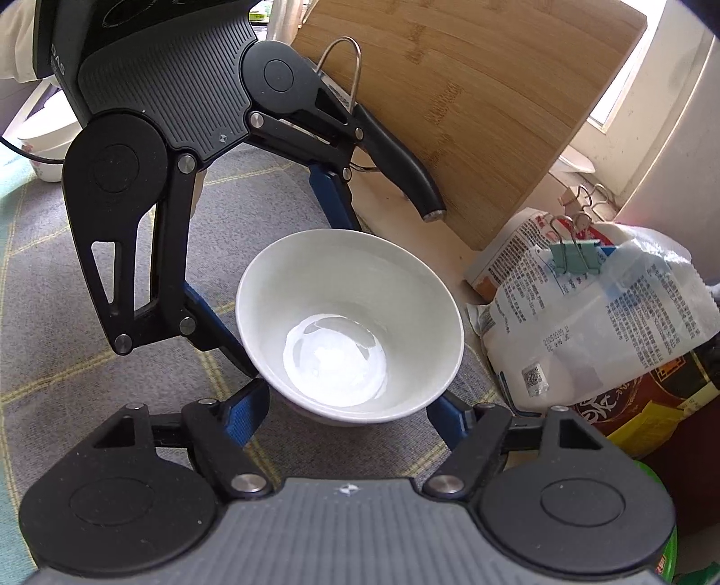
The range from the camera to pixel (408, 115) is 0.242 metres.
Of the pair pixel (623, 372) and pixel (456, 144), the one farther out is pixel (456, 144).
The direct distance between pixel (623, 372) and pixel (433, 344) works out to 0.112 metres.
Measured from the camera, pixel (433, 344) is 0.151 metres away.
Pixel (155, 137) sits 0.094 metres from the camera.
